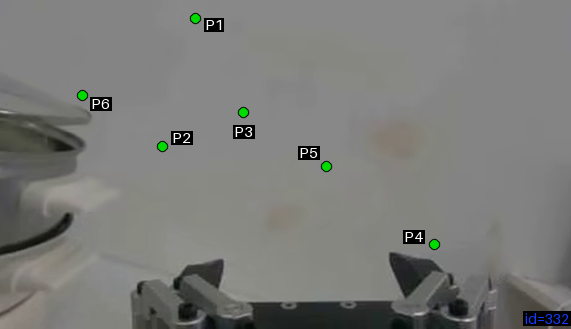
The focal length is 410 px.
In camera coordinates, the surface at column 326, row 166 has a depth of 26.0 inches.
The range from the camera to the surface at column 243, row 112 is 25.8 inches.
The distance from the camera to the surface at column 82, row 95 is 26.2 inches.
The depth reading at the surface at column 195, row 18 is 25.6 inches.
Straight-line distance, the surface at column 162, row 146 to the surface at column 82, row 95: 6.0 inches.
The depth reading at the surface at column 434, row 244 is 26.4 inches.
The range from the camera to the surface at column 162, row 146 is 26.1 inches.
